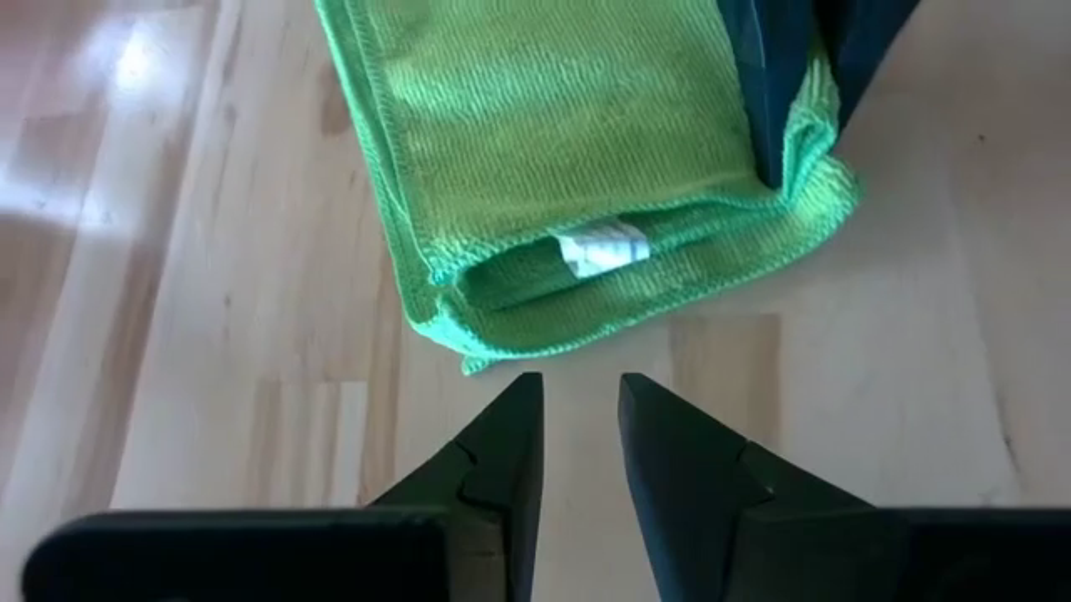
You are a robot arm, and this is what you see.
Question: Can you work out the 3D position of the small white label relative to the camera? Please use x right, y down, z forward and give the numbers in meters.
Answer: (0.017, -0.016, 0.139)

